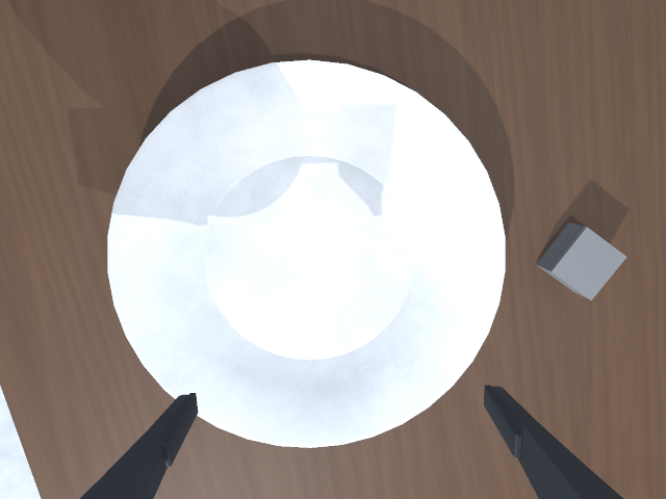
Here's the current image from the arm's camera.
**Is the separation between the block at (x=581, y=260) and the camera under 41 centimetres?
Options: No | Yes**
Yes

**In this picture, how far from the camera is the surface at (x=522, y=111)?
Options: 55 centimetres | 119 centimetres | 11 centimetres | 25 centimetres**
25 centimetres

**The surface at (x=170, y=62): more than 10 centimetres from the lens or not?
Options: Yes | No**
Yes

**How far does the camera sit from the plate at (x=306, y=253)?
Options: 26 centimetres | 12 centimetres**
26 centimetres

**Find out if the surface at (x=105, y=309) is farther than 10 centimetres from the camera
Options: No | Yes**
Yes

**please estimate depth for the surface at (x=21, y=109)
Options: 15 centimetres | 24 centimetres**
24 centimetres

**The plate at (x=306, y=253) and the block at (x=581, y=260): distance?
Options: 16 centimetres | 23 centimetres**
16 centimetres

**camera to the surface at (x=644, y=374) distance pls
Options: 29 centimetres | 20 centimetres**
29 centimetres

